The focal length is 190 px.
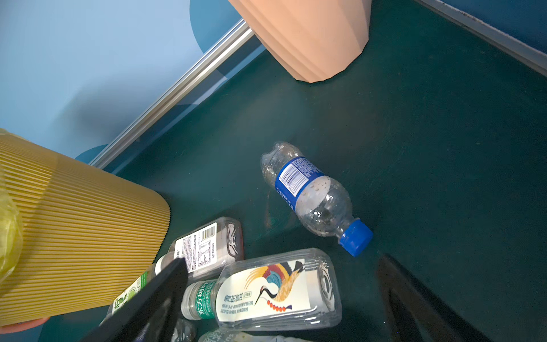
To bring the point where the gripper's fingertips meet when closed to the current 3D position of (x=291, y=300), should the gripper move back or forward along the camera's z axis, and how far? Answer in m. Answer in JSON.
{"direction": "forward", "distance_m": 0.079}

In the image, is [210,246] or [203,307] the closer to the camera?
[203,307]

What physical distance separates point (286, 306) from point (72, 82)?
635 millimetres

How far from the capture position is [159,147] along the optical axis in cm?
60.3

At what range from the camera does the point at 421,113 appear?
0.763 feet

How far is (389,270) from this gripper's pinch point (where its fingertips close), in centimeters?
5.2

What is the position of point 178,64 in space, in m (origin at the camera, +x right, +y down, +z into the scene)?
(-0.242, -0.216, 0.476)

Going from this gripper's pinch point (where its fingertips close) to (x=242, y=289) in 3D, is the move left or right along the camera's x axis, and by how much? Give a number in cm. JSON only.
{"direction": "left", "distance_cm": 3.5}

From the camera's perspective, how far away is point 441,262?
0.572 ft

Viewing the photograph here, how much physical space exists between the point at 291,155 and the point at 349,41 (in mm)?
182

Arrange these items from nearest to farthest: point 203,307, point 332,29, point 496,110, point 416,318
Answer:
point 416,318 < point 496,110 < point 203,307 < point 332,29

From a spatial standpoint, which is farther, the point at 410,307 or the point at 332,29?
the point at 332,29

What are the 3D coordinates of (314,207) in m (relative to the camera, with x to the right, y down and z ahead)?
(0.042, 0.049, 0.202)

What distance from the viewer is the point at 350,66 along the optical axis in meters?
0.32

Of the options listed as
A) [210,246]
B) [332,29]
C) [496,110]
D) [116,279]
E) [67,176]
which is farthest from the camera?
[116,279]

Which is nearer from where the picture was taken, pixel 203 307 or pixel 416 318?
pixel 416 318

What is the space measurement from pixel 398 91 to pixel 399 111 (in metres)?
0.03

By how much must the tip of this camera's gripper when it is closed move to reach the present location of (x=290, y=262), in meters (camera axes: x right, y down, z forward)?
(0.016, 0.048, 0.098)

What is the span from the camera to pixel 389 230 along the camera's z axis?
8.05 inches

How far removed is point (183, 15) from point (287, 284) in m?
0.50

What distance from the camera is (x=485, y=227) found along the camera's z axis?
0.552ft

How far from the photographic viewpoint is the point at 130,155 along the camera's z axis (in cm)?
66.1

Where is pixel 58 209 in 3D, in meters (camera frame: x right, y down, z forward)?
(-0.312, 0.071, 0.275)

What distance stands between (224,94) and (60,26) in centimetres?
32.7

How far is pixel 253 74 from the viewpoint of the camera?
0.47 metres

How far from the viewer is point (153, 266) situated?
32.9 cm

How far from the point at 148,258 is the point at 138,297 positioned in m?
0.40
